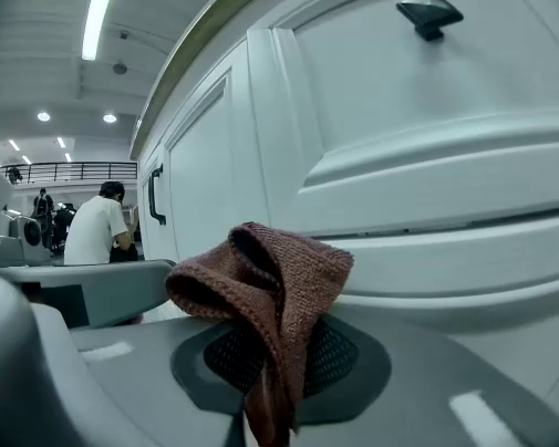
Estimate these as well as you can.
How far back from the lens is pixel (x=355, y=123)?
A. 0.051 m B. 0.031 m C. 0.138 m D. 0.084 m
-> D
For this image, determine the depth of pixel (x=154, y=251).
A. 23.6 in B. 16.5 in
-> B
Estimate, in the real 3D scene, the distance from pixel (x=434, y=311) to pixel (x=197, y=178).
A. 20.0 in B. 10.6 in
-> B
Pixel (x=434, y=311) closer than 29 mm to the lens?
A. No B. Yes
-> A
